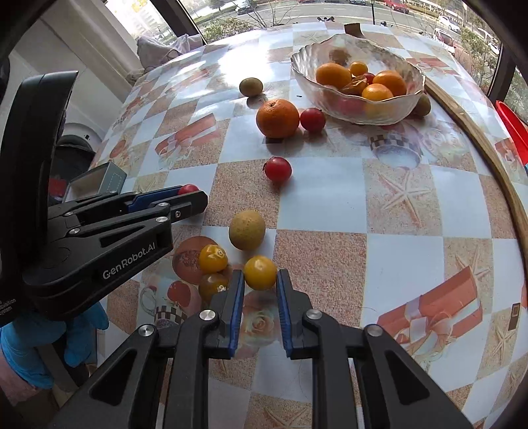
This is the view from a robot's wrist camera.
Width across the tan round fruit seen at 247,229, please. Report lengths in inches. 1.0 inches wide.
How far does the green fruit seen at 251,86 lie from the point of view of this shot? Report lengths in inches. 7.6 inches.
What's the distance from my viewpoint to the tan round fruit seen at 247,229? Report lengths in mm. Looks like 132 millimeters.
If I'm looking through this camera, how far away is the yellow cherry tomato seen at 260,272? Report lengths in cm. 12.2 centimeters or so.
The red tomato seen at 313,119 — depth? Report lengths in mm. The depth is 151 millimeters.
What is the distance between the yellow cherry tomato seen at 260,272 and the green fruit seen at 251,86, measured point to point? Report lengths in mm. It's about 199 millimeters.
